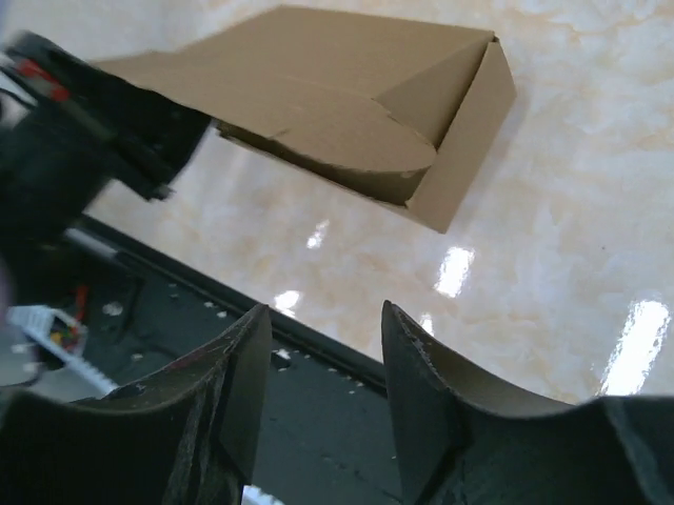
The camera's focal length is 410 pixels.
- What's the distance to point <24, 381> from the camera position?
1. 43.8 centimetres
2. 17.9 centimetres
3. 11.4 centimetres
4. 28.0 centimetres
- 1
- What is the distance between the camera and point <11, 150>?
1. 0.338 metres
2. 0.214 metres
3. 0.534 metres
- 2
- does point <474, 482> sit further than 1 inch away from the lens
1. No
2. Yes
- 2
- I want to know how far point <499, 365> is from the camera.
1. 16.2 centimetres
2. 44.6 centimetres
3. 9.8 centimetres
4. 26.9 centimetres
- 4
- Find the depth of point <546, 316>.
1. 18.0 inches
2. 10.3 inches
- 2
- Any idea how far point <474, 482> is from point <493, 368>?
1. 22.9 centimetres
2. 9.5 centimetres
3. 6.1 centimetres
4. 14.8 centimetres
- 1
